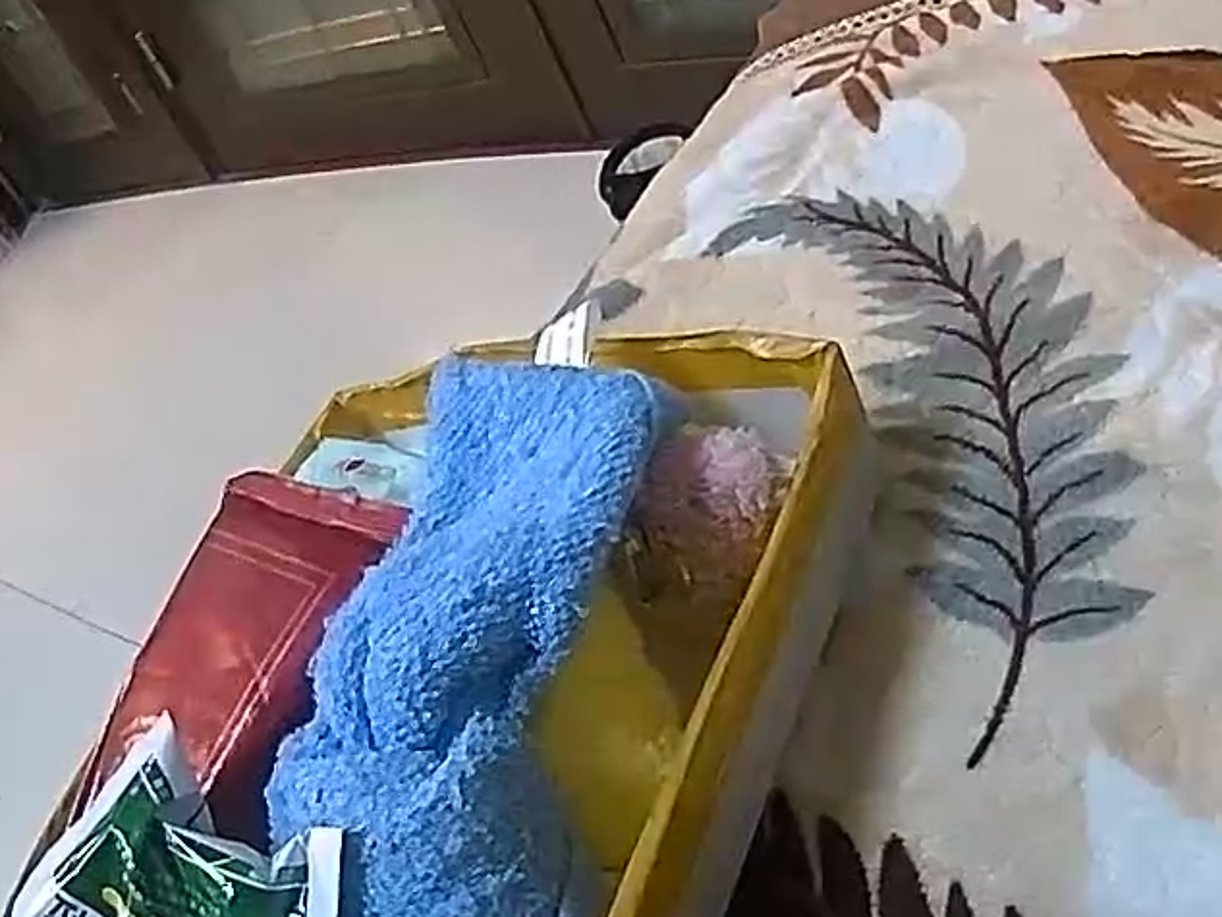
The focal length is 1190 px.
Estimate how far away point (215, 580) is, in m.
0.27
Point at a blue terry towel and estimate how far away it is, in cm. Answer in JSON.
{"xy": [468, 887], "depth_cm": 20.2}
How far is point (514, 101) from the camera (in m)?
1.39
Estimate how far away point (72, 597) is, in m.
1.19
